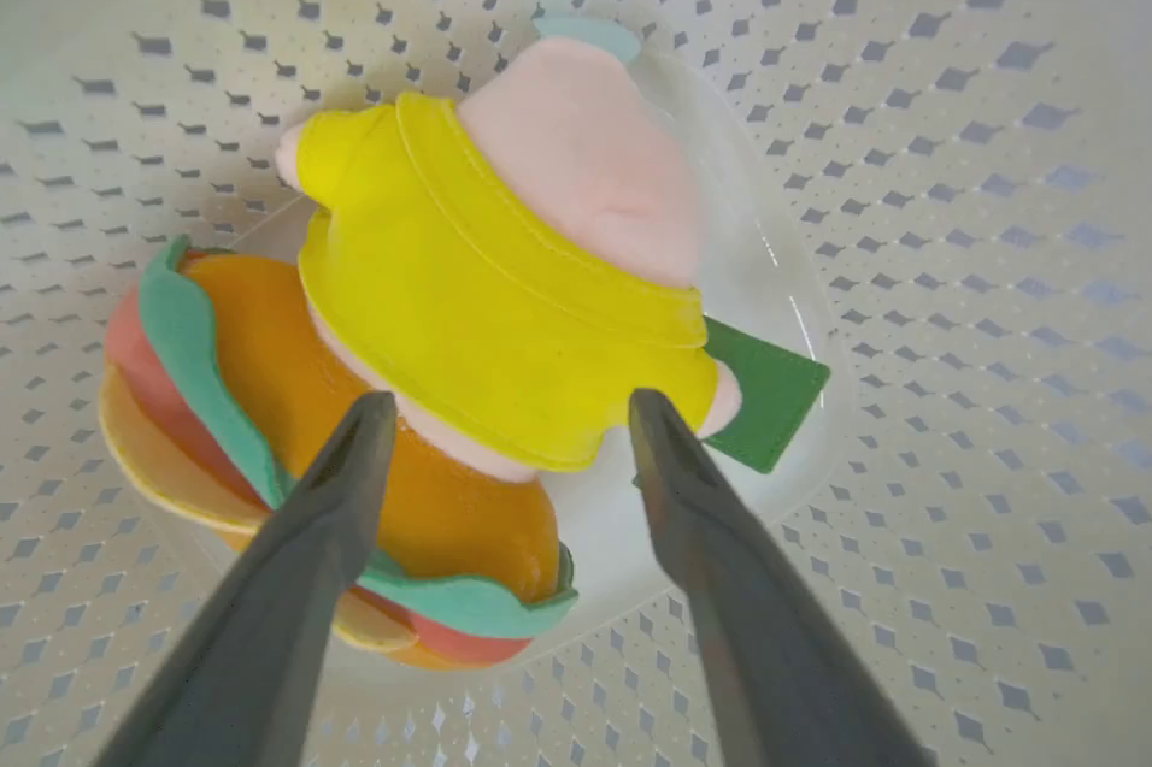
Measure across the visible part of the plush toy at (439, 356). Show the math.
Real span ≈ 12.3 cm
Edge pixels: (281, 140), (552, 510)
Span in the image = √((552 - 281)² + (510 - 140)²) = 459 px
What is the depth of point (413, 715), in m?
0.227
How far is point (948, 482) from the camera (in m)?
0.172
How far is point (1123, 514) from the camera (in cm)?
12.3
